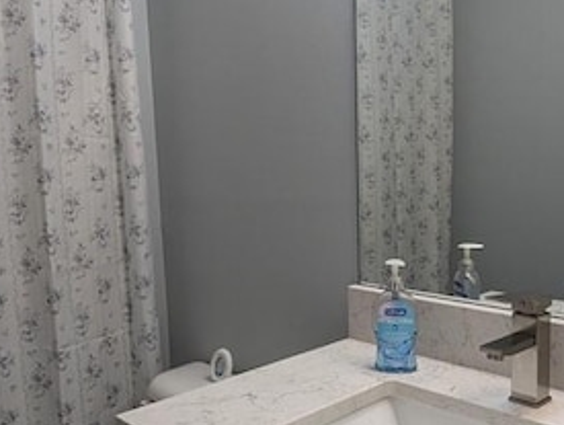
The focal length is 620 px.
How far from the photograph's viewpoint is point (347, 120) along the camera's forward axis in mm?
1350

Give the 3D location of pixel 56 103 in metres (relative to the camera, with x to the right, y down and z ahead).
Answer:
(-0.57, -0.27, 1.59)

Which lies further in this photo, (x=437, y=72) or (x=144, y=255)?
(x=144, y=255)

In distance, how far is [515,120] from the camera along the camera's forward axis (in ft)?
3.64

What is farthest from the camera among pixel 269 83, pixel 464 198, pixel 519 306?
pixel 269 83

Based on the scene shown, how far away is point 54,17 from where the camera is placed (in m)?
1.59

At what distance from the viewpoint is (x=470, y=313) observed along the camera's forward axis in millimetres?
1113

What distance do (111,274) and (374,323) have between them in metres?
0.80

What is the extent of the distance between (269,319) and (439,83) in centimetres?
71

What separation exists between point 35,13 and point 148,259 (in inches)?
27.2

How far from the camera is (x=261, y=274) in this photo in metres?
1.57

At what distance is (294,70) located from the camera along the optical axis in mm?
1438

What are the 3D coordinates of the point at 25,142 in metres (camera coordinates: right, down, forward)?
(-0.63, -0.17, 1.55)

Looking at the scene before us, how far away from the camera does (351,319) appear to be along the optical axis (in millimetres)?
1324

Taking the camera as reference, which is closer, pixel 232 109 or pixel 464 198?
pixel 464 198

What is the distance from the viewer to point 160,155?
1853mm

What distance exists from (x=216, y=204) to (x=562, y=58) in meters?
0.94

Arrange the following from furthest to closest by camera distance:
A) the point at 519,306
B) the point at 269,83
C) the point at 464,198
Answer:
the point at 269,83 → the point at 464,198 → the point at 519,306

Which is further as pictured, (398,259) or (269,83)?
(269,83)

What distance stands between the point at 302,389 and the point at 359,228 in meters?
0.42

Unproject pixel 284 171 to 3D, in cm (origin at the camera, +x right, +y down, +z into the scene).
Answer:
(1, -9, 149)

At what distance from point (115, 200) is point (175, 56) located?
43 cm

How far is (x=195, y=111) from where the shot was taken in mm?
1711
